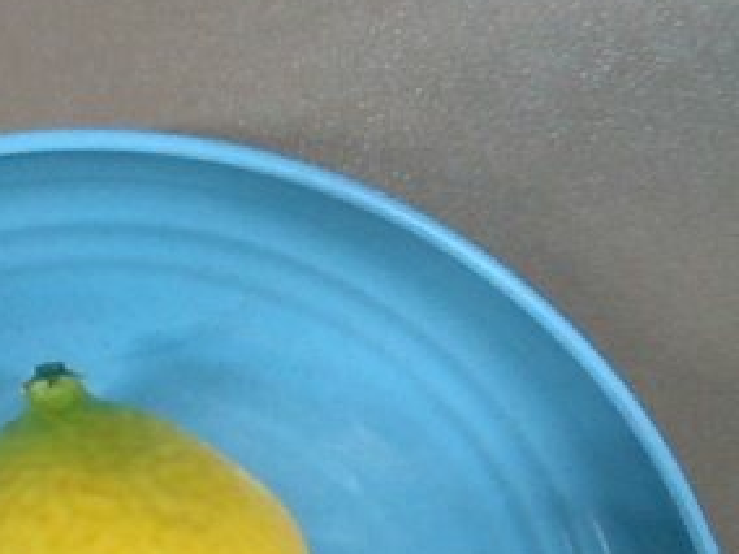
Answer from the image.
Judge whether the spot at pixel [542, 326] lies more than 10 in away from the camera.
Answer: nope
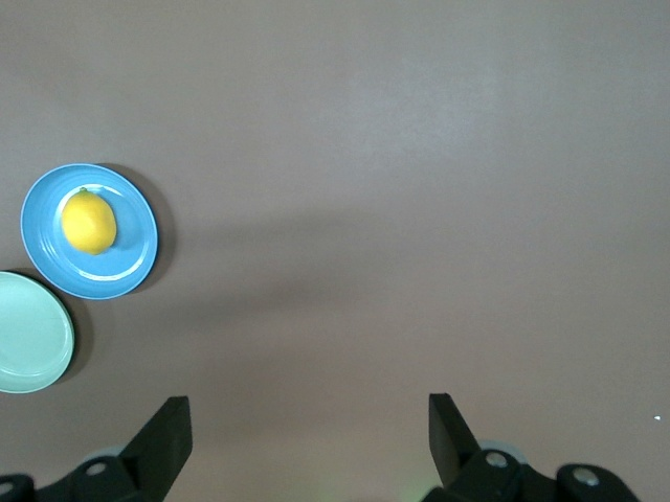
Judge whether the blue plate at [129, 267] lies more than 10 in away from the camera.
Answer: yep
